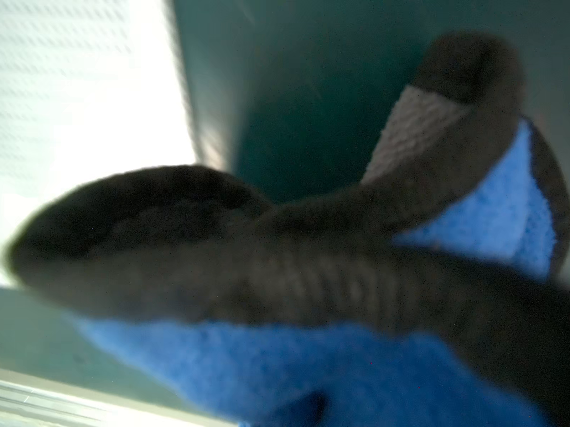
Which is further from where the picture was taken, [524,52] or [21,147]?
[21,147]

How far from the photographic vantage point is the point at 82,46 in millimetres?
77

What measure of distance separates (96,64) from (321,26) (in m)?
0.07

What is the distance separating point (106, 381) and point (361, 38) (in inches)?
10.53

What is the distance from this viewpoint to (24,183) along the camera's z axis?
4.24 inches

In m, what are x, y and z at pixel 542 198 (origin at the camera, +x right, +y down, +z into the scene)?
(0.080, -0.004, 0.069)

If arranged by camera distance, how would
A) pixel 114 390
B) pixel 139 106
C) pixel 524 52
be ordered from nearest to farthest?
pixel 524 52 < pixel 139 106 < pixel 114 390

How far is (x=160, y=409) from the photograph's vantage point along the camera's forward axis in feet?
0.70

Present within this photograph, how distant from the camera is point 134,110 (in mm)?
84

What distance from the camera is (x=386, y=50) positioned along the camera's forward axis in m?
0.07

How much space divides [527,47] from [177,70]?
0.10 meters

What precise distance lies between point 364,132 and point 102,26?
83 mm

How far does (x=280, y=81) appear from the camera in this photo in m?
0.07

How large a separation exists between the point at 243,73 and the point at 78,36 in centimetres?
5.0

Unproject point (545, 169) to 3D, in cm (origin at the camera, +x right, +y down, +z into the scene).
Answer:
(7.9, -1.2, 6.7)

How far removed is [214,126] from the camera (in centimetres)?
8.3

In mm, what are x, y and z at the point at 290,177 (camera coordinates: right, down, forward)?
(2, -12, 88)

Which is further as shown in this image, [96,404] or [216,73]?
[96,404]

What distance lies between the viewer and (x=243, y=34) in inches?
2.70

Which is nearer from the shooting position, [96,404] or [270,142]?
[270,142]

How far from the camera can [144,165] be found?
0.09m

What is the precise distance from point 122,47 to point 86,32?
0.01m

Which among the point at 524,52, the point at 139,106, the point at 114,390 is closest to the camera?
the point at 524,52
